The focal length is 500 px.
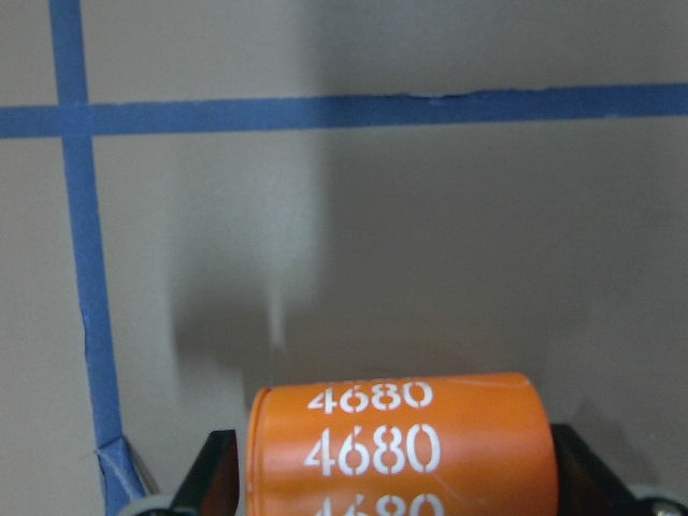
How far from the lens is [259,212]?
0.17m

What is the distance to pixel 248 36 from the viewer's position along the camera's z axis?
0.516ft

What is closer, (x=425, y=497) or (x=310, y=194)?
(x=425, y=497)

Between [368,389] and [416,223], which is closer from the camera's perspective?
[368,389]

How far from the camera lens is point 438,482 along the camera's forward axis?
0.12 meters

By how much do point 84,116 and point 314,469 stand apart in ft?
0.42

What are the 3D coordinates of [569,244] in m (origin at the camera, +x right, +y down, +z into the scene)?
(0.074, -0.005, 0.165)

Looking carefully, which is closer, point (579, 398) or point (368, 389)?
point (368, 389)

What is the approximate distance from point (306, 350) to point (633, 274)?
0.11 m

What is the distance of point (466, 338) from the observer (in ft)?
0.56

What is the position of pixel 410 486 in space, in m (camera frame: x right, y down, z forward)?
(0.016, 0.056, 0.123)

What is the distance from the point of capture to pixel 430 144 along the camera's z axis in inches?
6.35

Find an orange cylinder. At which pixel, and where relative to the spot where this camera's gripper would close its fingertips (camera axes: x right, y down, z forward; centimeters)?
(397, 453), offset (0.0, -0.9, -3.5)

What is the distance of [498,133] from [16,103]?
0.15 m

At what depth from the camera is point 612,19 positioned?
15.5 cm

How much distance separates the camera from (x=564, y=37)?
15.6 cm

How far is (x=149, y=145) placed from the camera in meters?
0.16

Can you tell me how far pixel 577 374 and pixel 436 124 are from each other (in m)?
0.10
